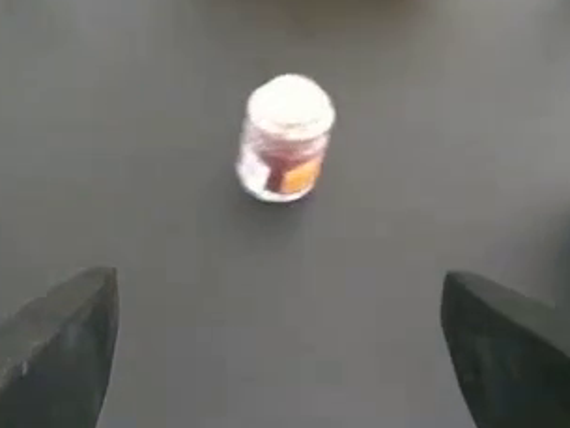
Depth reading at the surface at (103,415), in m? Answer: around 0.244 metres
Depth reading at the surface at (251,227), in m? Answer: around 0.306 metres
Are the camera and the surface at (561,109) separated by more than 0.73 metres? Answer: nope
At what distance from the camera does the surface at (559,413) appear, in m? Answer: around 0.079 metres
